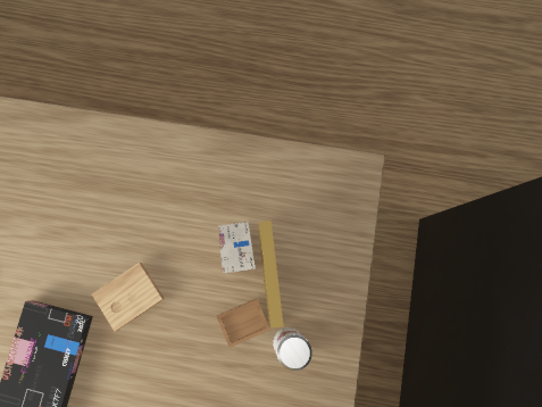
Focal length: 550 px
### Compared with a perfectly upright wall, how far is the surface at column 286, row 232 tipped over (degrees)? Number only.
90

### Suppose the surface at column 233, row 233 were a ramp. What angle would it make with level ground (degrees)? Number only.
39

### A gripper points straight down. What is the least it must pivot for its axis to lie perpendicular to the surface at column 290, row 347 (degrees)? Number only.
1

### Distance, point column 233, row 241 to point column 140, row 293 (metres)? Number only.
0.185

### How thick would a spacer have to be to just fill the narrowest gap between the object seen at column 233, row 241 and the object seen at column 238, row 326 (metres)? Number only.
0.051

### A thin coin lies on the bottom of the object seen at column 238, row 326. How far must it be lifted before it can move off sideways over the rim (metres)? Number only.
0.008

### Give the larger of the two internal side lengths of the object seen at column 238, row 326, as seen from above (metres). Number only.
0.064

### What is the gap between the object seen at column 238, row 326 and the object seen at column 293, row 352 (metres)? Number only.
0.012

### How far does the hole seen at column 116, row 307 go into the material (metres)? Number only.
0.006

